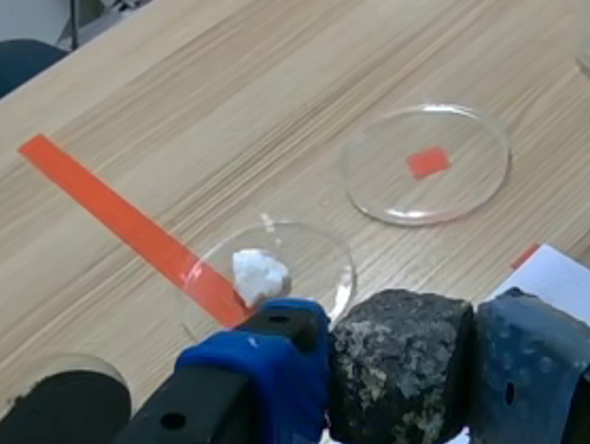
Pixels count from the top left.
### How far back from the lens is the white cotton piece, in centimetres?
42.0 cm

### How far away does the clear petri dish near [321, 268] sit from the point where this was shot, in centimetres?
43.4 cm

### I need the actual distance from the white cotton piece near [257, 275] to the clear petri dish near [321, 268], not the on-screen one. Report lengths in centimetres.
3.5 cm

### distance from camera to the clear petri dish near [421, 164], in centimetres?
46.6 cm

